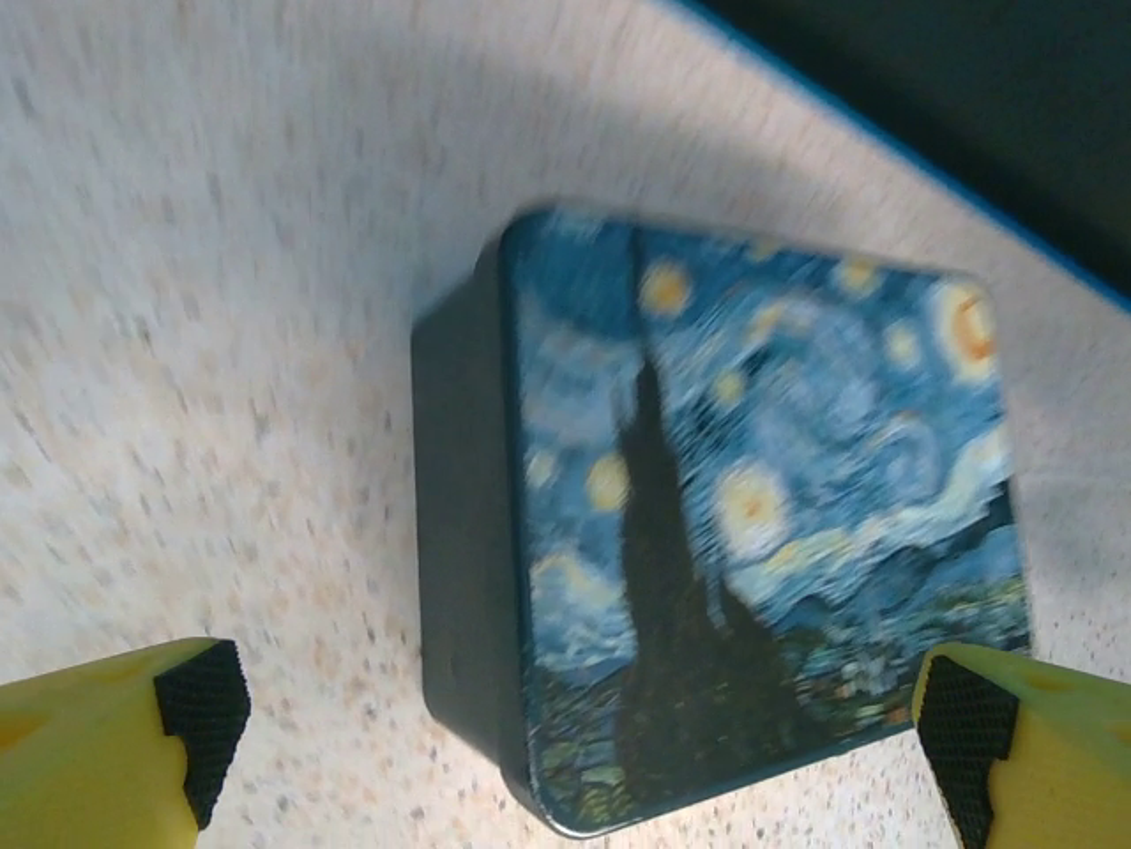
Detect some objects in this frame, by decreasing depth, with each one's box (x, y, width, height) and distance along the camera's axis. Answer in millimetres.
- black flat panel: [691, 0, 440, 297]; 320 mm
- blue starry night tin: [414, 205, 615, 632]; 155 mm

